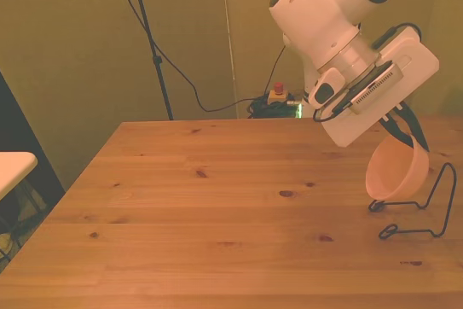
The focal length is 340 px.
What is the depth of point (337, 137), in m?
0.549
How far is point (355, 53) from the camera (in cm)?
48.8
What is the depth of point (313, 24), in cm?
48.0
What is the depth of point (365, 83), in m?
0.508
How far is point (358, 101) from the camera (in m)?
0.533
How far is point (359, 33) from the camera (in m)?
0.498
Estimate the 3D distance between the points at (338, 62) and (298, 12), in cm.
9.3
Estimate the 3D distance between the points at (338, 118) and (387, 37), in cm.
14.2
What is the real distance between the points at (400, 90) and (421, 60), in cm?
5.3
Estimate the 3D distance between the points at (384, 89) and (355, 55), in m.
0.076
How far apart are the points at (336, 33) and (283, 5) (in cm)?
8.6
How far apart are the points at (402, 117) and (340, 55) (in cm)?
14.7
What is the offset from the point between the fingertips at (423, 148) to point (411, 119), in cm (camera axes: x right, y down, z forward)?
-2.9, -4.6, -2.2
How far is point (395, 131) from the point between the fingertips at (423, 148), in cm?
6.1
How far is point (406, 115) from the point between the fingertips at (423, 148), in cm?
6.9
